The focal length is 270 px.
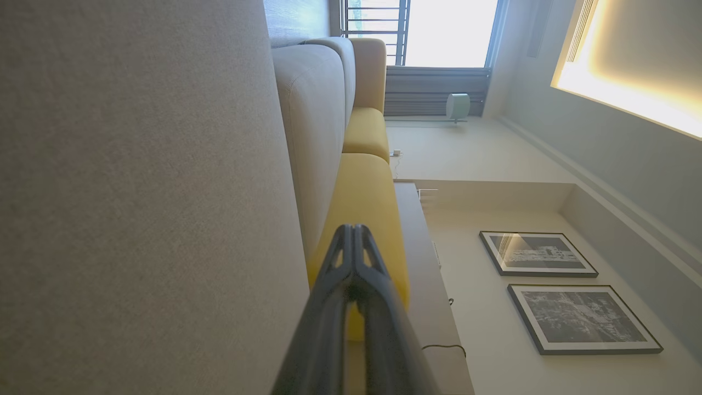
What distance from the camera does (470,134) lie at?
3.148 metres

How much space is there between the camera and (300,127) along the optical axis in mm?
641

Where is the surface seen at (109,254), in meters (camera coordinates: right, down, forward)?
(-0.126, 0.023, 0.136)

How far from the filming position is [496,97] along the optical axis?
362.1 centimetres

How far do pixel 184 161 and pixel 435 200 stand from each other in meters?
2.197

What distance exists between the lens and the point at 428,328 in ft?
3.381

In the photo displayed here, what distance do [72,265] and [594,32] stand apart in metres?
3.383

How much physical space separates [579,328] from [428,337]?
3.051 ft

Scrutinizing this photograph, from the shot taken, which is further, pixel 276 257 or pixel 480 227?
pixel 480 227

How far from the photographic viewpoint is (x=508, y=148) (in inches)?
109.01

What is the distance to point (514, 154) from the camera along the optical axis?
103.75 inches

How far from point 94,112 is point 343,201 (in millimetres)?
1144

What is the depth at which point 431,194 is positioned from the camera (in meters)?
2.197

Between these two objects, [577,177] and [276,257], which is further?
[577,177]

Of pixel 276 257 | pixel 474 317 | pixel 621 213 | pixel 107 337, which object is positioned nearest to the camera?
pixel 107 337

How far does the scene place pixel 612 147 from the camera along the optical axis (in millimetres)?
1995

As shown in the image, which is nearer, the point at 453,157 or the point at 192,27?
the point at 192,27

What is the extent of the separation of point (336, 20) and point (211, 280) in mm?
3958

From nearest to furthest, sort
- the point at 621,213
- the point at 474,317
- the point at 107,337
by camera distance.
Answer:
the point at 107,337 < the point at 474,317 < the point at 621,213

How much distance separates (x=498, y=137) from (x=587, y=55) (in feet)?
3.451

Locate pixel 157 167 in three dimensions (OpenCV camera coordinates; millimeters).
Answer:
(-120, -26, 163)

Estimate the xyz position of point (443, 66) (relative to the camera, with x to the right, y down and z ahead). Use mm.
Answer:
(1262, -1950, 3625)

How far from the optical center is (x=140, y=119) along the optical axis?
0.491 feet
